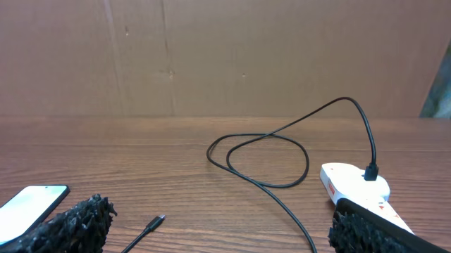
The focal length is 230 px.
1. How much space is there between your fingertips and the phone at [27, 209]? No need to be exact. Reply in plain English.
Right now, the phone at [27, 209] is 0.38m from the gripper tips.
